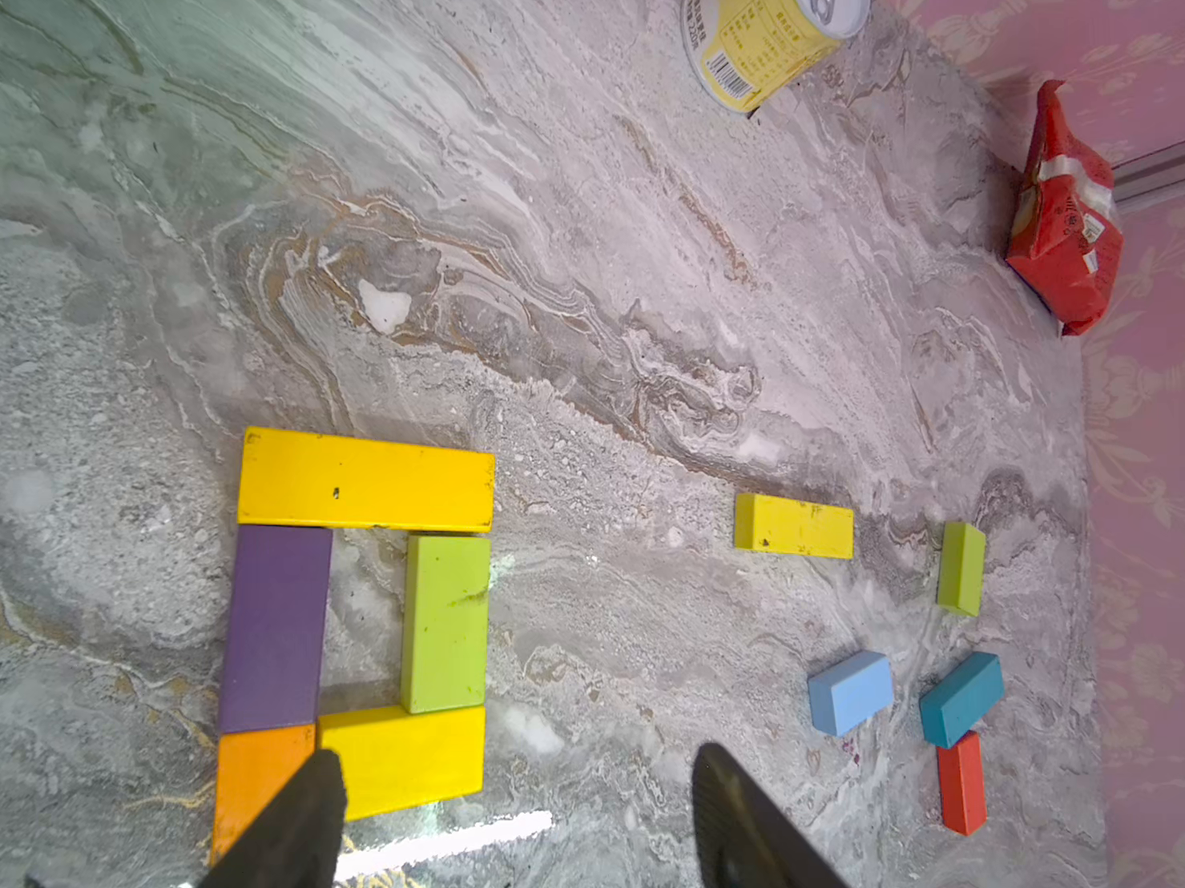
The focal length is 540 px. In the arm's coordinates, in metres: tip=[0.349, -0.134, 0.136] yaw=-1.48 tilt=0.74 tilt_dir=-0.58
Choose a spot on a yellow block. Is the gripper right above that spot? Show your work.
Yellow block: at (314, 479)
Where the gripper would land: (358, 638)
Error right in the image ≈ -0.020 m
Error up in the image ≈ 0.054 m
Image right, in the arm's axes = (cos(yaw), sin(yaw)) = (cos(-1.48), sin(-1.48)) = (0.091, -0.996)
Image up, in the arm's axes = (-sin(yaw), cos(yaw)) = (0.996, 0.091)
Move = error right · image right + error up · image up = -0.020 · (0.091, -0.996) + 0.054 · (0.996, 0.091) = (0.052, 0.025) m
Target = tip + move = (0.349, -0.134) + (0.052, 0.025) = (0.401, -0.109) m
Length of the move = √(0.052² + 0.025²) = 0.058 m
Lined up (within 0.02 m)? 0.058 ≥ 0.02, so no
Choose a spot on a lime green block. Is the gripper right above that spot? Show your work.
Lime green block: at (448, 562)
Where the gripper would land: (358, 638)
Error right in the image ≈ 0.028 m
Error up in the image ≈ 0.026 m
Image right, in the arm's axes = (cos(yaw), sin(yaw)) = (cos(-1.48), sin(-1.48)) = (0.091, -0.996)
Image up, in the arm's axes = (-sin(yaw), cos(yaw)) = (0.996, 0.091)
Move = error right · image right + error up · image up = 0.028 · (0.091, -0.996) + 0.026 · (0.996, 0.091) = (0.028, -0.026) m
Target = tip + move = (0.349, -0.134) + (0.028, -0.026) = (0.377, -0.160) m
Length of the move = √(0.028² + (-0.026)²) = 0.038 m
Lined up (within 0.02 m)? 0.038 ≥ 0.02, so no
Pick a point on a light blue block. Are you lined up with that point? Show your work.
Light blue block: at (854, 689)
Where the gripper would land: (358, 638)
Error right in the image ≈ 0.287 m
Error up in the image ≈ -0.054 m
Image right, in the arm's axes = (cos(yaw), sin(yaw)) = (cos(-1.48), sin(-1.48)) = (0.091, -0.996)
Image up, in the arm's axes = (-sin(yaw), cos(yaw)) = (0.996, 0.091)
Move = error right · image right + error up · image up = 0.287 · (0.091, -0.996) + (-0.054) · (0.996, 0.091) = (-0.028, -0.291) m
Target = tip + move = (0.349, -0.134) + (-0.028, -0.291) = (0.321, -0.425) m
Length of the move = √((-0.028)² + (-0.291)²) = 0.292 m
Lined up (within 0.02 m)? 0.292 ≥ 0.02, so no
